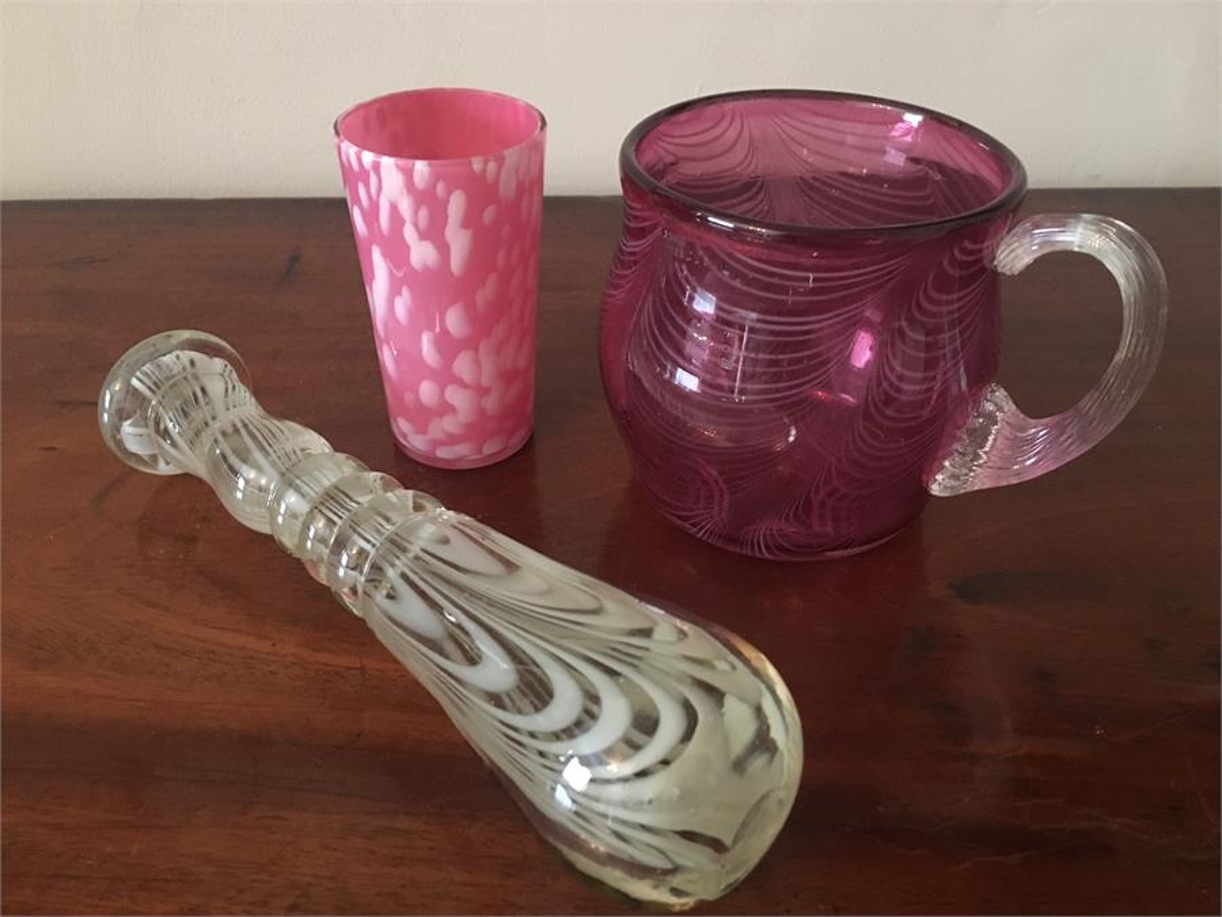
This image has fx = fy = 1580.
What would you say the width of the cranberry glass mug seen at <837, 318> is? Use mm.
Approximately 134 mm.
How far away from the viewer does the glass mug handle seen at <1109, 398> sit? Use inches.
Approximately 14.9 in.
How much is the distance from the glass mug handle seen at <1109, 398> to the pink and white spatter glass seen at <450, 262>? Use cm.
Approximately 16.8 cm.
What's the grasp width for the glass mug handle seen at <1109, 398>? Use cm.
Approximately 4.7 cm.
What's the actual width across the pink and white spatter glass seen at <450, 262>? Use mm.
Approximately 47 mm.
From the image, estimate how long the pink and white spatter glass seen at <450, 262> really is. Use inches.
Approximately 4.0 in.
